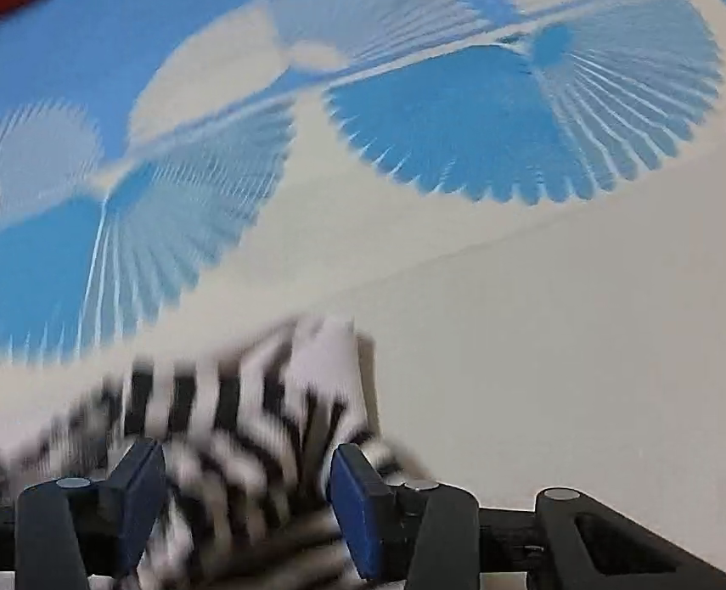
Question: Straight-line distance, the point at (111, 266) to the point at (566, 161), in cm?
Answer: 28.2

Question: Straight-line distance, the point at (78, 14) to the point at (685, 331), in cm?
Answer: 68.5

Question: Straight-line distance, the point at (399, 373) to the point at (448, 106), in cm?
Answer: 18.1

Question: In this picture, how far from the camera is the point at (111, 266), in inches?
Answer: 15.0

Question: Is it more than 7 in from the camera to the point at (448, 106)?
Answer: yes

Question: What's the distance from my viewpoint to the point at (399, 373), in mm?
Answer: 287

